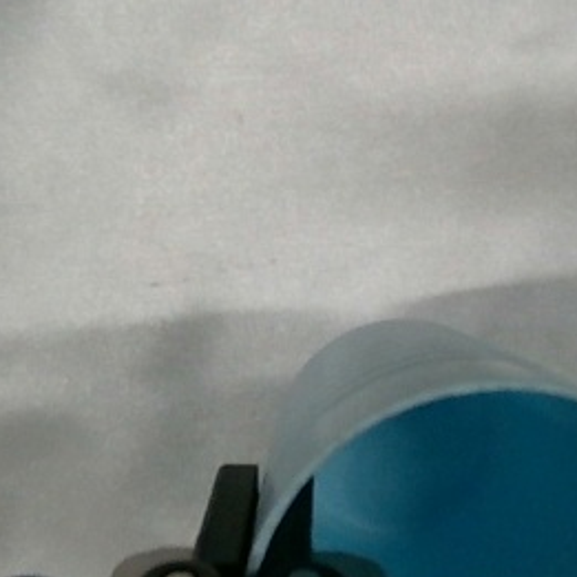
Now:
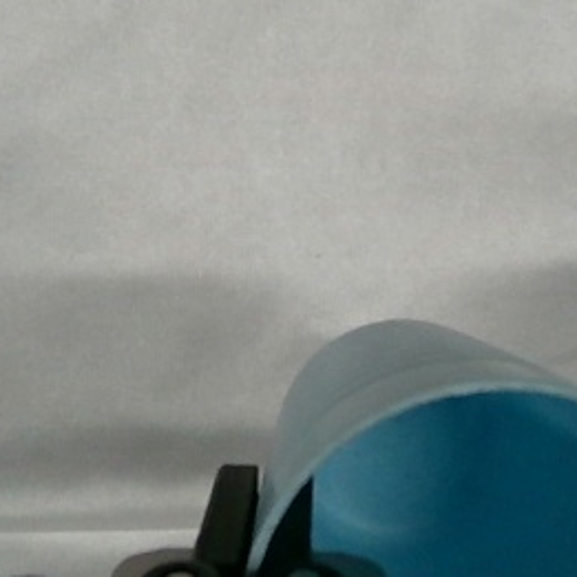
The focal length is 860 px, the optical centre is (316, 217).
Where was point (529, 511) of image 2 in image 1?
moved
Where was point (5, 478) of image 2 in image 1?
out of view
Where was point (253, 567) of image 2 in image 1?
on the gripper
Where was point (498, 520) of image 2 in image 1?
moved
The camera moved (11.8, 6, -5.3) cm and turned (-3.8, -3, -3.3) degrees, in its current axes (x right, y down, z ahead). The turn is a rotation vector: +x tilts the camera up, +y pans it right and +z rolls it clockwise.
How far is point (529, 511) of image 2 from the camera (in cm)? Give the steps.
Match in image 1: it moved, so can't triangulate
Estimated depth ≈ 18.8 cm
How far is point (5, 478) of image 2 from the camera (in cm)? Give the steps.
Match in image 1: out of view, so can't triangulate
Estimated depth ≈ 29.7 cm
